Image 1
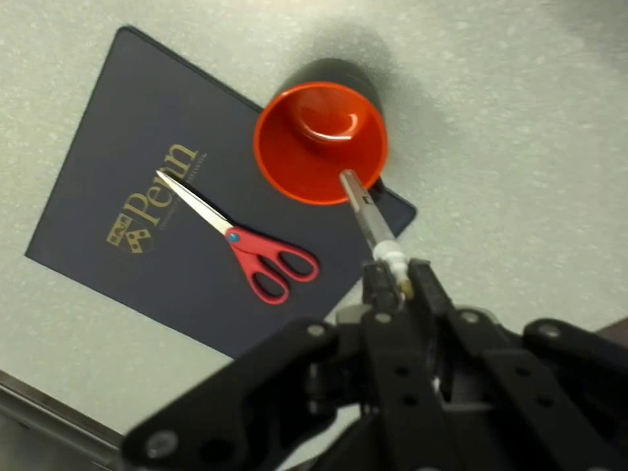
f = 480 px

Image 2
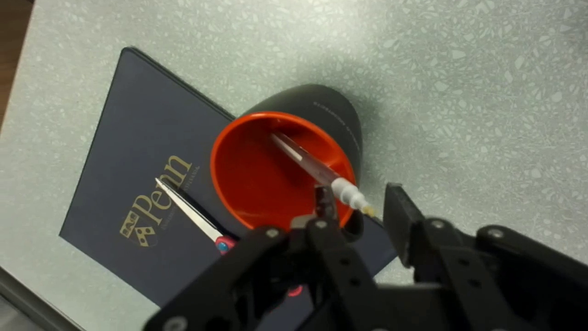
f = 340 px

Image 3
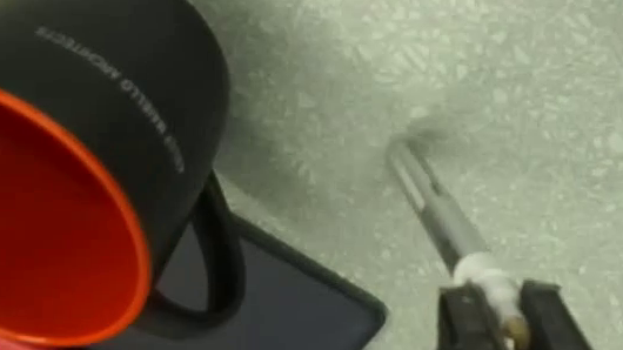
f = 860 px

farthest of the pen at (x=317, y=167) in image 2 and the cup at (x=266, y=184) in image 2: The cup
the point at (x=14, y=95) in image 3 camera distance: 195 millimeters
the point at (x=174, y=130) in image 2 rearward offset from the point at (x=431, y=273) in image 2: 192 millimeters
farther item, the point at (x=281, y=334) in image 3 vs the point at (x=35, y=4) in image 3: The point at (x=281, y=334) in image 3
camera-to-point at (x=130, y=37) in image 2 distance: 276 millimeters
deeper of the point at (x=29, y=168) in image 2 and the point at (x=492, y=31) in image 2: The point at (x=29, y=168) in image 2
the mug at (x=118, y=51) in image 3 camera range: 224 millimeters
